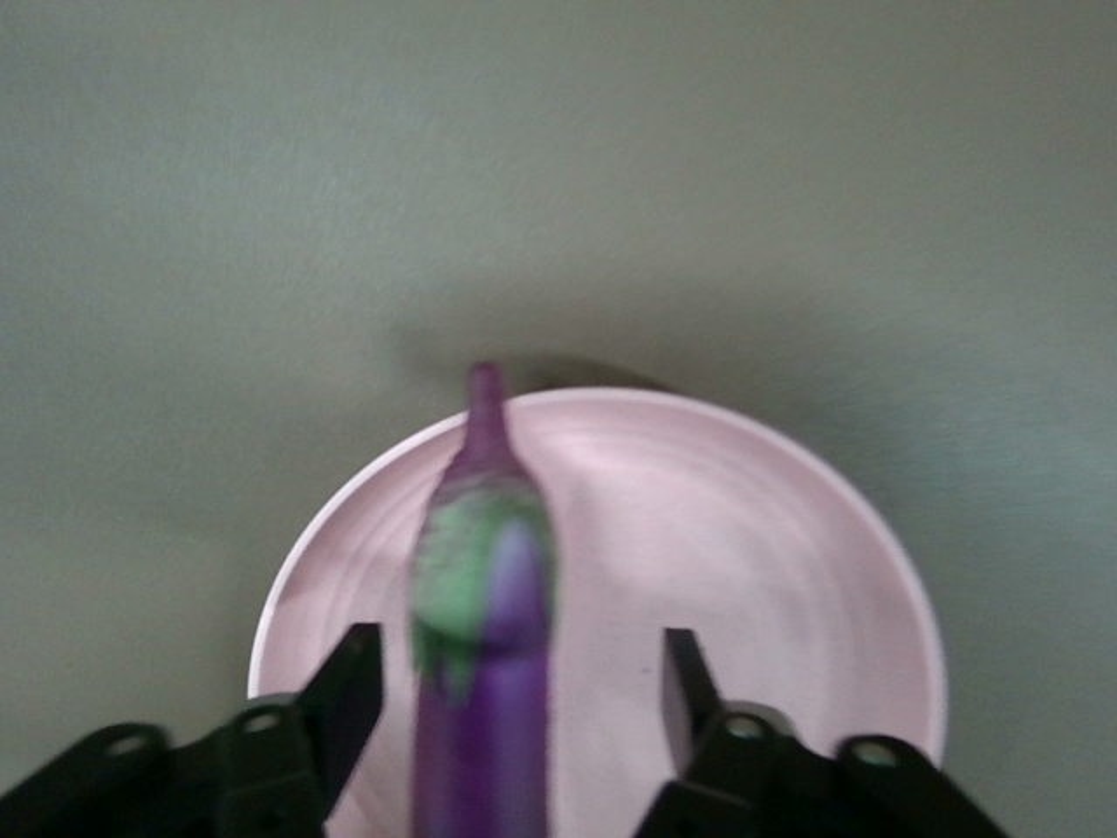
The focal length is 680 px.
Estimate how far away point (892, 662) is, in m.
0.198
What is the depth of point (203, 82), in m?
0.189
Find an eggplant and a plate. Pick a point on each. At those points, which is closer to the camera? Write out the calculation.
Eggplant: pixel (489, 629), depth ≈ 15.0 cm
Plate: pixel (751, 542), depth ≈ 20.2 cm
Compare the depths: 15.0 < 20.2
Closer to the camera: eggplant
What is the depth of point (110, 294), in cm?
19.9
